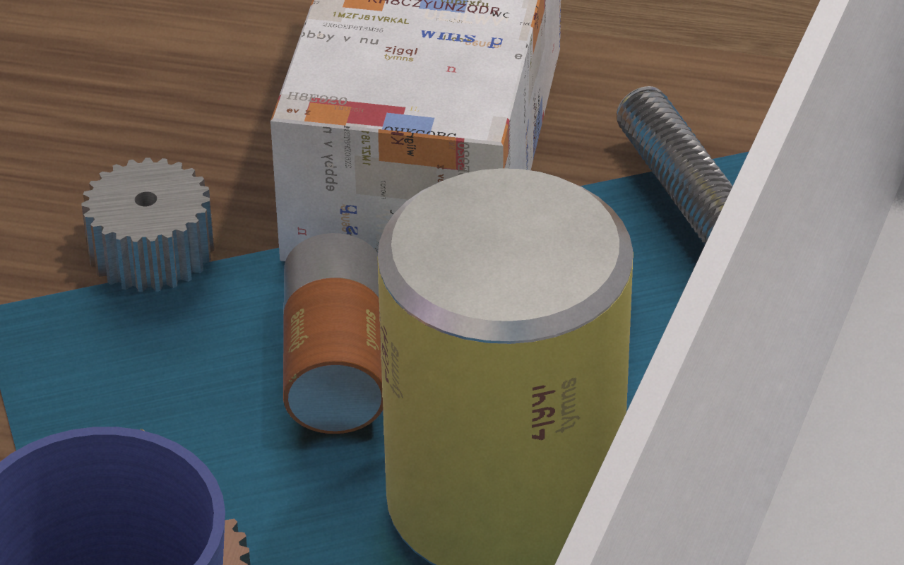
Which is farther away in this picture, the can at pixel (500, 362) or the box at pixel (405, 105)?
box
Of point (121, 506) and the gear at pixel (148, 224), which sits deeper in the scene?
gear at pixel (148, 224)
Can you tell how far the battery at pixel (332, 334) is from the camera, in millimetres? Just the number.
926
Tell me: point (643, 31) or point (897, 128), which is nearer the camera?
point (897, 128)
